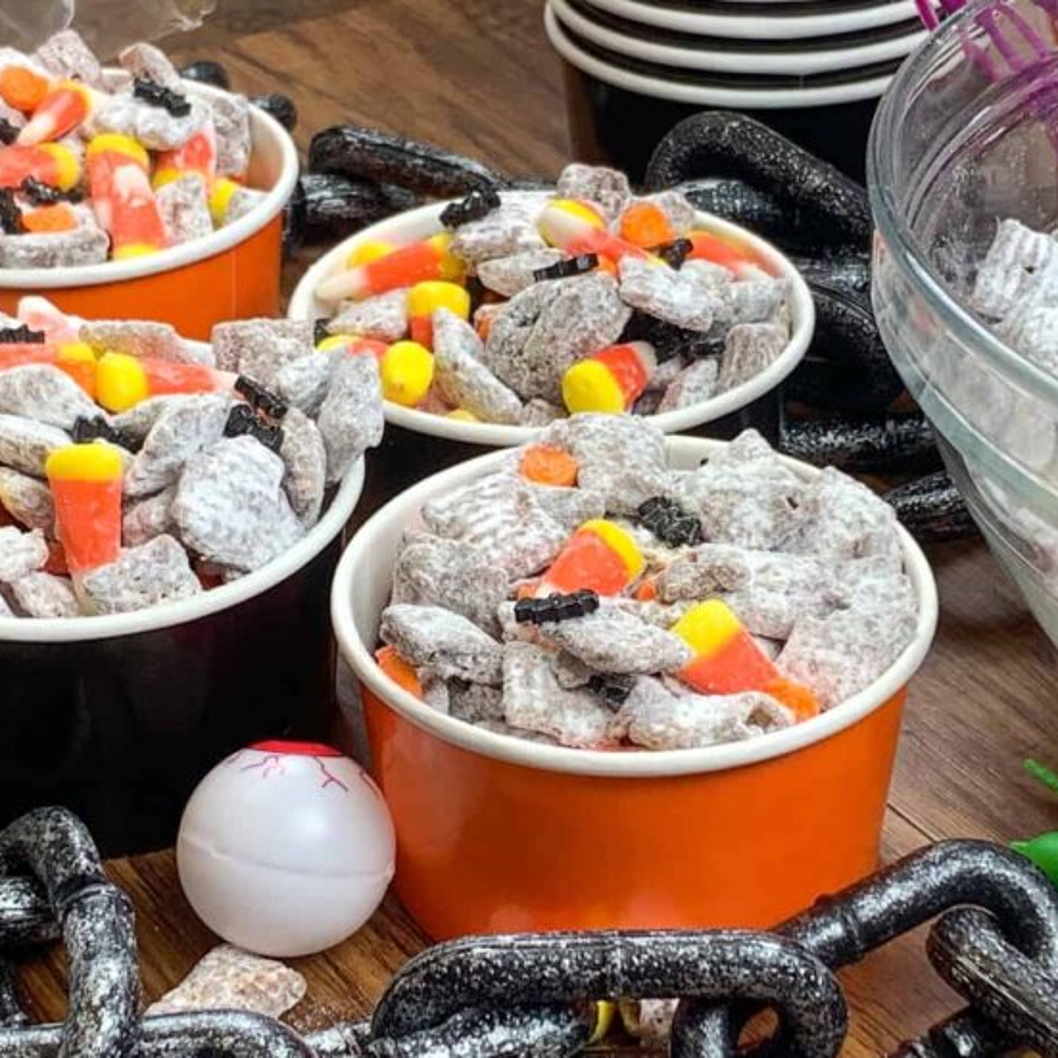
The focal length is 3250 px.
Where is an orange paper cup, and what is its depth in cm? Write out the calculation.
Location: (615, 801)
Opposite edges: (373, 749), (880, 830)
Apparent span = √((880 - 373)² + (830 - 749)²) = 513 px
Real span ≈ 7.9 cm
Distance = focal length · real span / apparent span = 3250 · 7.9 / 513 = 50.0 cm
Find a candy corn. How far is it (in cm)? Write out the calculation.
Location: (394, 269)
Opposite edges: (317, 292), (450, 254)
Apparent span = √((450 - 317)² + (292 - 254)²) = 138 px
Real span ≈ 2.6 cm
Distance = focal length · real span / apparent span = 3250 · 2.6 / 138 = 61.2 cm
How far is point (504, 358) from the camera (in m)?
0.59
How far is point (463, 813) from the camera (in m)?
0.50
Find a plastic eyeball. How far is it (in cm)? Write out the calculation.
Location: (287, 849)
Opposite edges: (196, 913), (373, 784)
Apparent span = √((373 - 196)² + (913 - 784)²) = 219 px
Real span ≈ 3.4 cm
Distance = focal length · real span / apparent span = 3250 · 3.4 / 219 = 50.5 cm
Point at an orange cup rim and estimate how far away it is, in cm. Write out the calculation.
Location: (609, 759)
Opposite edges: (333, 621), (897, 690)
Apparent span = √((897 - 333)² + (690 - 621)²) = 568 px
Real span ≈ 8.6 cm
Distance = focal length · real span / apparent span = 3250 · 8.6 / 568 = 49.2 cm
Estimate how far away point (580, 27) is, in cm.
69.4
